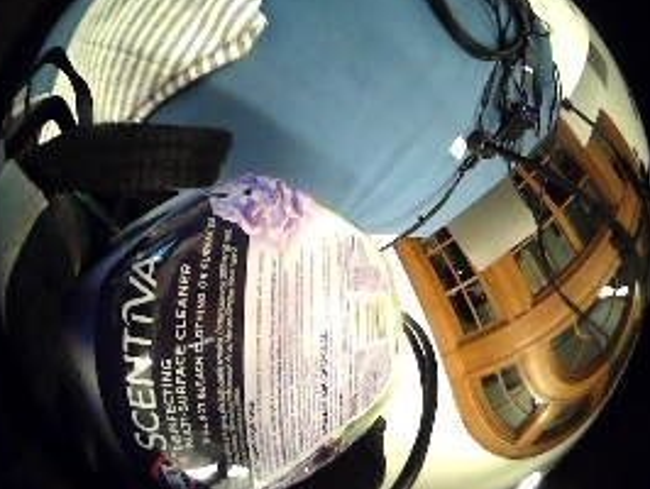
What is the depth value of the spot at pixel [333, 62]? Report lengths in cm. 9.6
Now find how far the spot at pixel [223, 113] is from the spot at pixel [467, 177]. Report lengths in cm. 37.6
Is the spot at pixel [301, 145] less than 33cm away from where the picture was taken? yes
